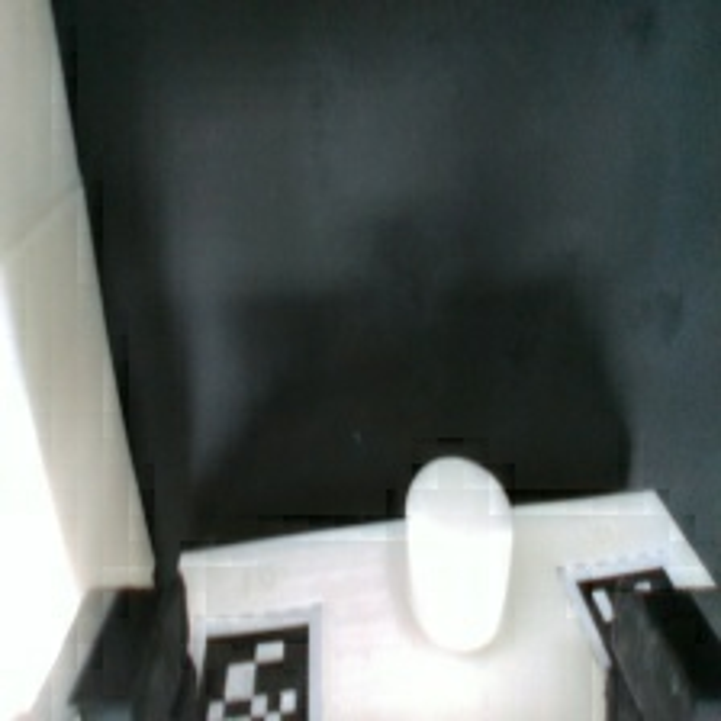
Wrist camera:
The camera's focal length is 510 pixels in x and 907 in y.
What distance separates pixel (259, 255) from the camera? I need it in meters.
0.109 m
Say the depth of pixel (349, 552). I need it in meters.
0.110 m
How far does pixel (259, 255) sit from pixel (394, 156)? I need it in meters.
0.031 m
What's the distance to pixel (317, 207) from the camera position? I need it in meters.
0.107 m
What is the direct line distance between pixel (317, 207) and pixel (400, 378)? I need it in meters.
0.030 m
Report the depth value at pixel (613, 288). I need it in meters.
0.119 m
